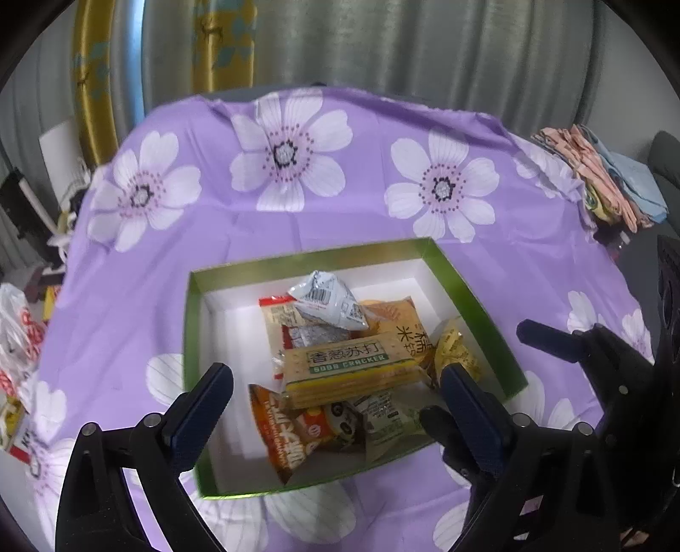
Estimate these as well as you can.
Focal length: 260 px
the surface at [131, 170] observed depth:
14 inches
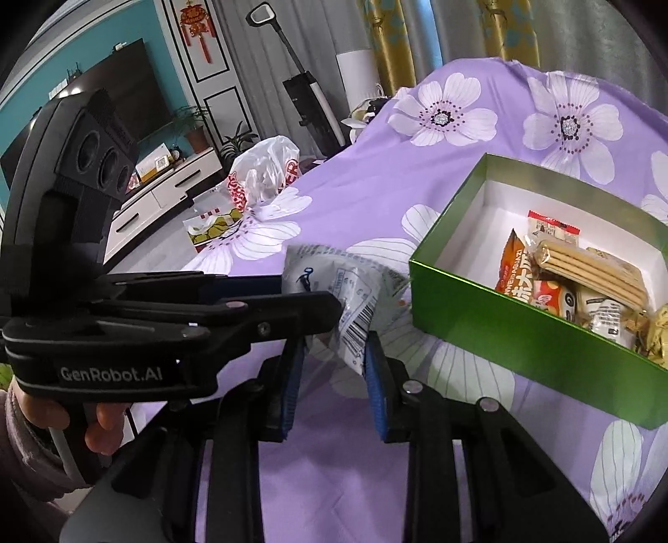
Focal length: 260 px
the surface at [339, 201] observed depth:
13 inches
